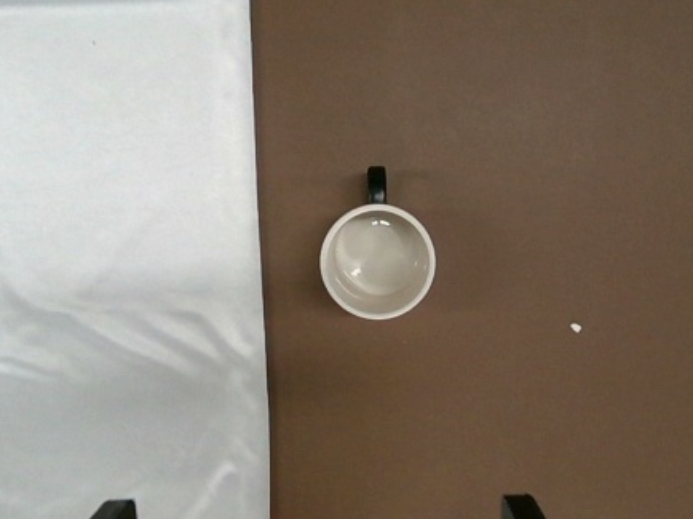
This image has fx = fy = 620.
The small pale crumb seen at (577,329) appears at a camera distance of 587 millimetres.
Pixel (233,425) appears at a camera distance of 620 millimetres.
The segment joining pixel (240,503) and the small pale crumb seen at (577,329) has a length of 381 millimetres.
The camera sees pixel (71,348) at a depth of 623 millimetres.
The range from the camera to pixel (240,503) is 628 millimetres.
The distance from the camera to pixel (454,98) is 573 millimetres.
